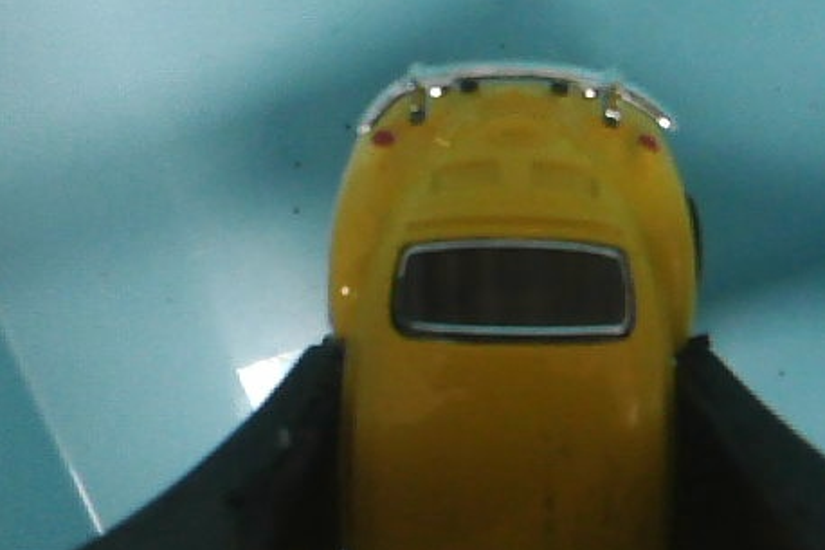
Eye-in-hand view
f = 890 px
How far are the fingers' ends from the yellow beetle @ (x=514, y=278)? 0.030 metres.
